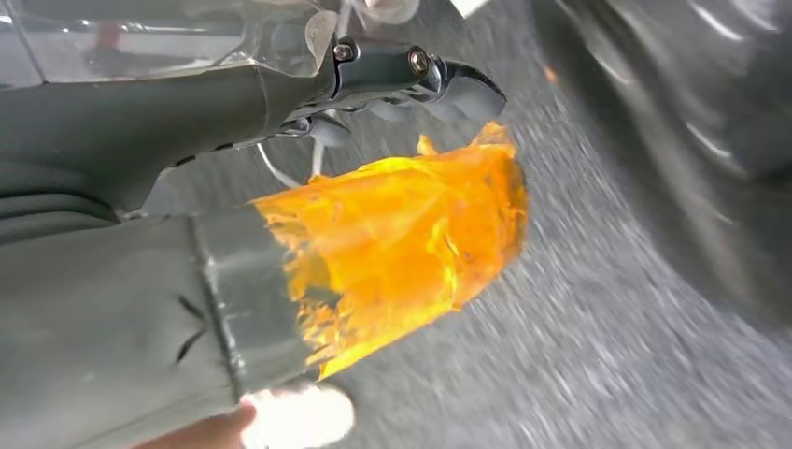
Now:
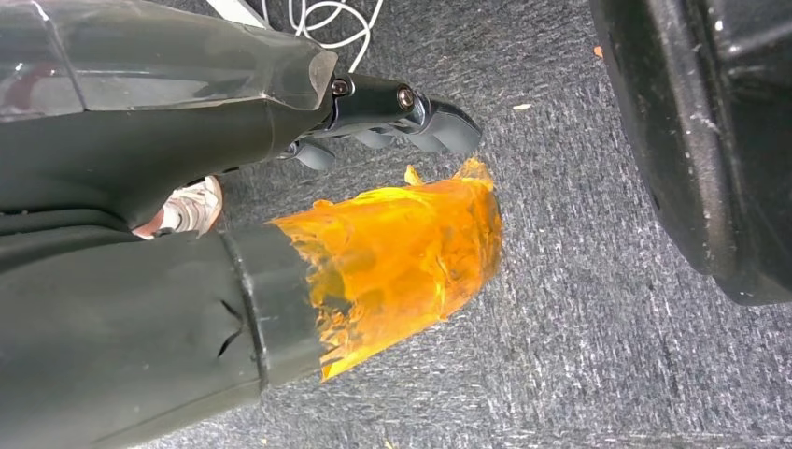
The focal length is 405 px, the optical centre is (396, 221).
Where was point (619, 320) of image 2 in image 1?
[630, 320]
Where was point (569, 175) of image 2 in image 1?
[551, 192]
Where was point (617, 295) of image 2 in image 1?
[624, 296]
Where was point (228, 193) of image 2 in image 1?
hidden
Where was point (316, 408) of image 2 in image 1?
out of view
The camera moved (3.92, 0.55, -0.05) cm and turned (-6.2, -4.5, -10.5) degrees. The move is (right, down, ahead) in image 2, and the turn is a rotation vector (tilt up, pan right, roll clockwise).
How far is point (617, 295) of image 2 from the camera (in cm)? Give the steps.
Same point in image 1: (624, 296)
Lens distortion: small
With the camera's turn undone = (624, 296) rotated by (6.2, 4.5, 10.5) degrees = (648, 298)
Shift in x = 648 - 617 = 31 px
Pixels from centre = 648 - 396 = 252 px
Depth = (focal length * move right - pixels from centre * move ahead) / shift = (405 * 3.92 - 252 * (-0.05)) / 31 = (1587.6 - (-12.6)) / 31 = 1600.2 / 31 = 51.6 cm
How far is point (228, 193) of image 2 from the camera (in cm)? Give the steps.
Same point in image 1: hidden, so can't triangulate
Depth by eye ≈ 88.2 cm
